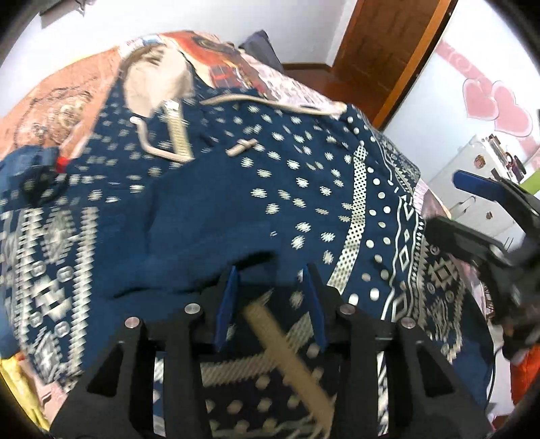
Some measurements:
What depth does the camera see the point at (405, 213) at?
7.9 inches.
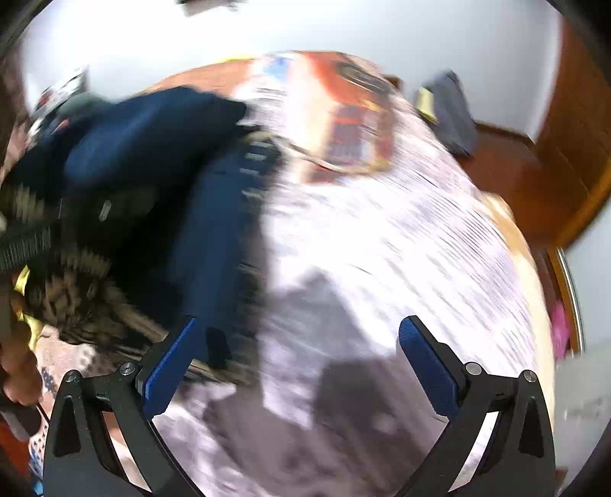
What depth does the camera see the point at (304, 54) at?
16.6 inches.
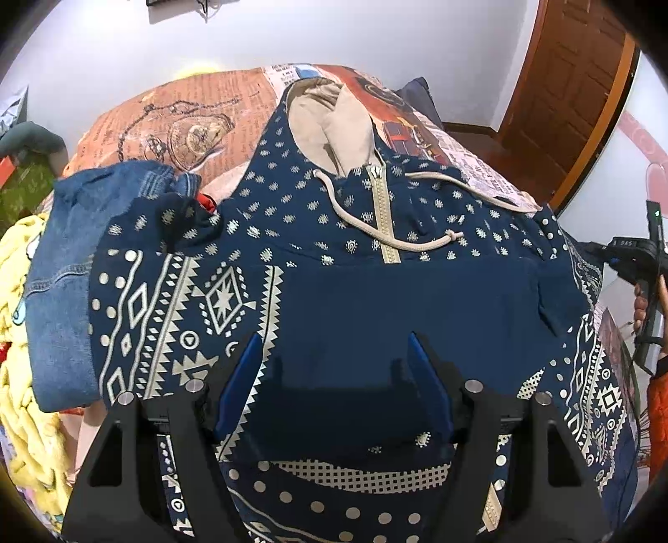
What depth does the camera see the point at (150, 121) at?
12.0 inches.
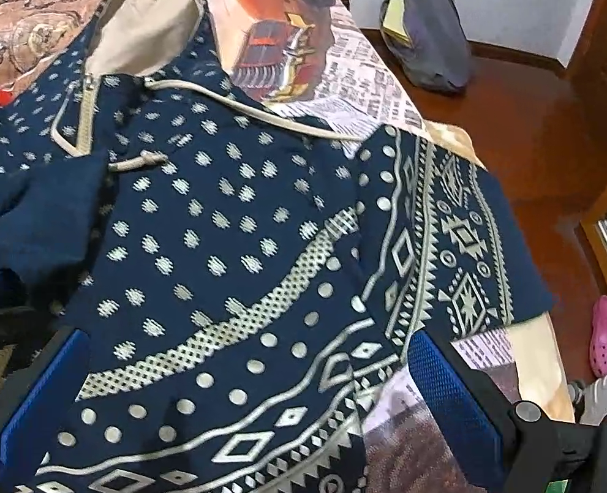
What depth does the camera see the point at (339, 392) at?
6.6 inches.
